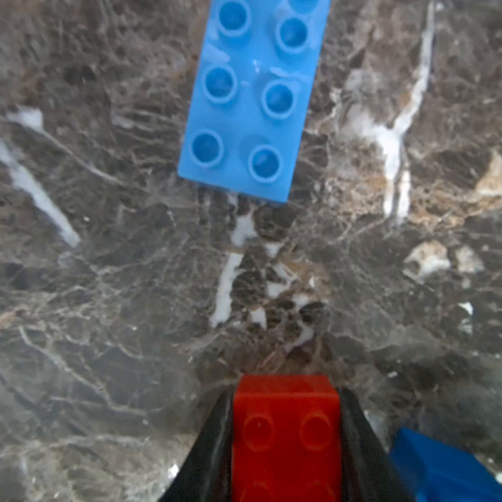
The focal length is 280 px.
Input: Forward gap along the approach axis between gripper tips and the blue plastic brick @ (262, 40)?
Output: 28 mm
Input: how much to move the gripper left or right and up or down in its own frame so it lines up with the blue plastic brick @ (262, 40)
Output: left: 5 mm / up: 99 mm
